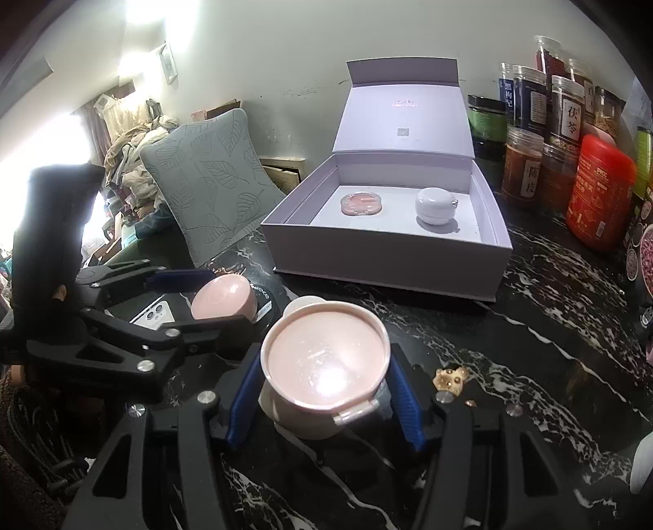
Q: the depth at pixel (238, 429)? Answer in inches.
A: About 2.9 inches from the camera.
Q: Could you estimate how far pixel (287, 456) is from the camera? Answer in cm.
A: 13.5 centimetres.
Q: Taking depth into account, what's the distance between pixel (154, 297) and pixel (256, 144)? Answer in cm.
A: Somewhere around 101.4 centimetres.
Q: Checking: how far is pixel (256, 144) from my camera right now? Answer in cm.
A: 103.2 centimetres.
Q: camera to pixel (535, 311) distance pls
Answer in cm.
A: The camera is 17.1 centimetres from pixel (535, 311).
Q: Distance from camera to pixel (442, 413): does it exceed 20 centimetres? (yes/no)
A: no
